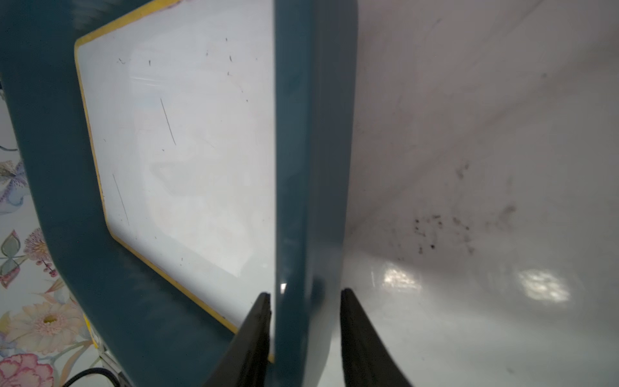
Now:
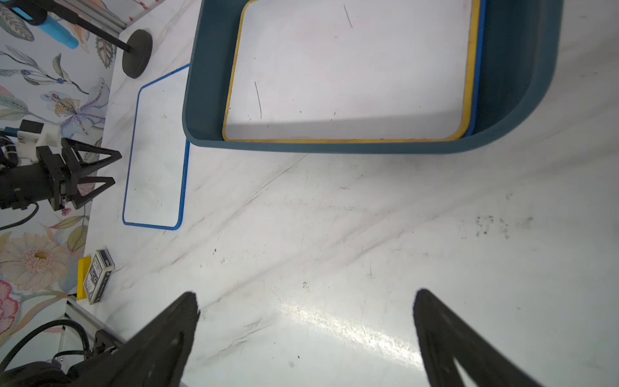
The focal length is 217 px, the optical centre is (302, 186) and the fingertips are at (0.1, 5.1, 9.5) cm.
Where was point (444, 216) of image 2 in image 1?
[366, 225]
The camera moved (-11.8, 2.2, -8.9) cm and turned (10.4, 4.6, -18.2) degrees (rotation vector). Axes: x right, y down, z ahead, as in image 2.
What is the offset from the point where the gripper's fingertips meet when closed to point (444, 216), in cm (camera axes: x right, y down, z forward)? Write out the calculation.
Match in image 1: (366, 225)
Lens distortion: small
With the camera's turn undone = (366, 225) rotated by (-10.4, -4.6, 18.2) degrees = (329, 282)
Shift in x = 329 - 444 = -115 px
Pixels from centre = 329 - 302 = 27 px
Depth = (focal length * move right - pixels from centre * move ahead) / shift = (217 * (-11.8) - 27 * (-8.9)) / (-115) = (-2560.6 - (-240.3)) / (-115) = -2320.3 / (-115) = 20.2 cm
Right of the camera: about 13.2 cm
Down from the camera: about 2.6 cm
Offset = (right, down, depth) - fingertips = (13.2, 2.6, 20.2) - (0.1, 5.1, 9.5) = (13.1, -2.5, 10.7) cm
Between the fingers? no
